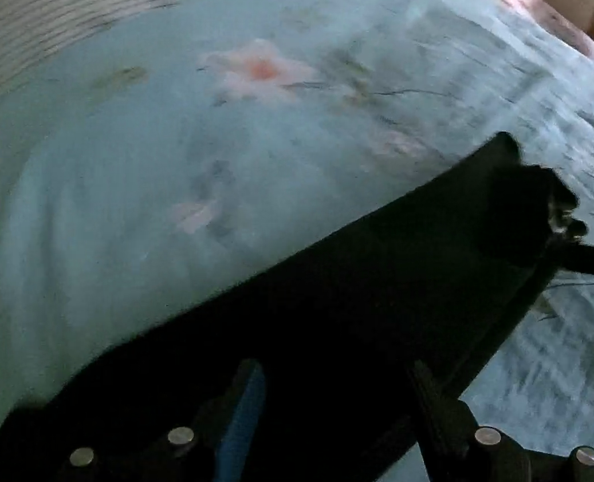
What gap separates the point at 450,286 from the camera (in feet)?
0.720

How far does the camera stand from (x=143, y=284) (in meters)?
0.232

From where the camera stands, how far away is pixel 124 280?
23.2 centimetres

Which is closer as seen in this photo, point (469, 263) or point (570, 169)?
point (469, 263)

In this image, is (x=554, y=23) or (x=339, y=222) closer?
(x=339, y=222)

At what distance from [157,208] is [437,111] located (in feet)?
0.832

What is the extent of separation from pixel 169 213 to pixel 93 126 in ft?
0.447

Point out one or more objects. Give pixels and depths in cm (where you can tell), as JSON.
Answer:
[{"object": "pale blue flowered bedspread", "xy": [124, 190], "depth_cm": 26.8}, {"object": "black pants", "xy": [342, 305]}]

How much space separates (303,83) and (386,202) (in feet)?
0.444

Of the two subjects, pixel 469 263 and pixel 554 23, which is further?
pixel 554 23

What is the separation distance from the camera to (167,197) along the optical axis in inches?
10.56

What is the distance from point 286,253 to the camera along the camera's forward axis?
0.246 m

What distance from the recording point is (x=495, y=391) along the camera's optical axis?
206mm

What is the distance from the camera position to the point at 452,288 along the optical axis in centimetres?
21.9

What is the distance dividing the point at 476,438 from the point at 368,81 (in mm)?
303

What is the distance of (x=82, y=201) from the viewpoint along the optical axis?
0.261 m

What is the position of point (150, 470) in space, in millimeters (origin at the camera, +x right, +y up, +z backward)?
(-36, -52, -64)

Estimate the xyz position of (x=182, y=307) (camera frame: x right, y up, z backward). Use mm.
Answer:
(-77, -43, -224)
